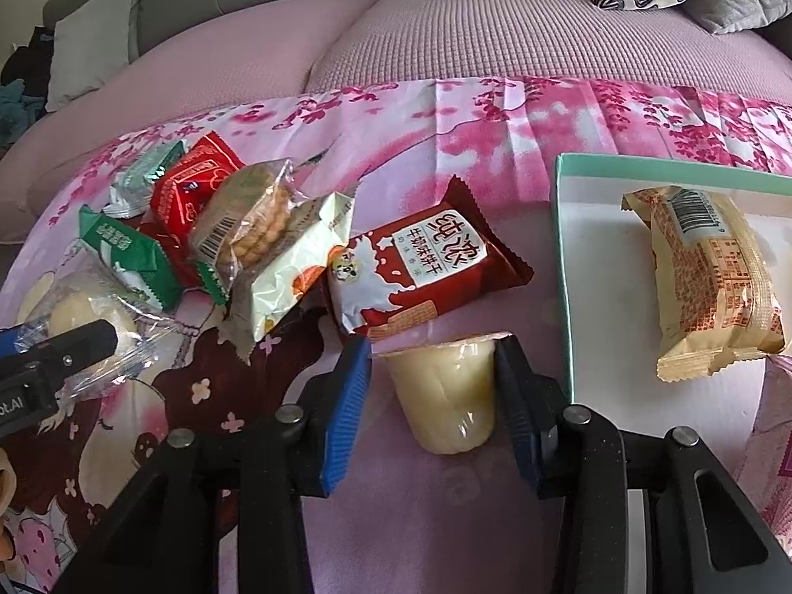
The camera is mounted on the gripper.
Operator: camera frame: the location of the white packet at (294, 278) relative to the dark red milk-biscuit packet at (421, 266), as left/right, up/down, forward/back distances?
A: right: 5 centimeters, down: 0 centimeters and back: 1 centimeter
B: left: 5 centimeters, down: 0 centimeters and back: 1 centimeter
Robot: B
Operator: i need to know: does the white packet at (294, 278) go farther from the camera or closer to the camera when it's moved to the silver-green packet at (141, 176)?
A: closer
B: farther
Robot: B
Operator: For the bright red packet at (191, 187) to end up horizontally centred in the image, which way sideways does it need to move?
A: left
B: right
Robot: B
